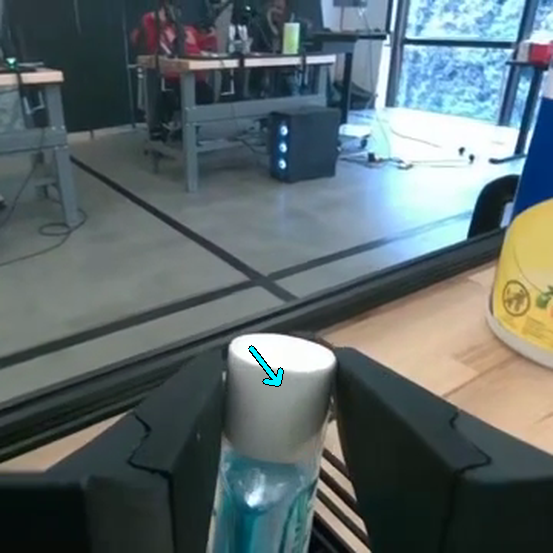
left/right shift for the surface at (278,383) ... 0.2 cm to the left
